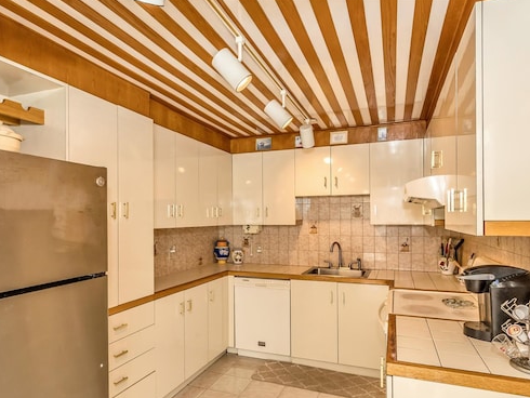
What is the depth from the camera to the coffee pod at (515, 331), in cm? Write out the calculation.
Edge pixels: (503, 328), (527, 337)
Real span across the view ~ 9.3 cm
Apparent span = sqrt((527 - 503)**2 + (337 - 328)**2) = 26 px
Focal length ~ 330 px
Depth = focal length * real span / apparent span = 330 * 9.3 / 26 = 118.0 cm
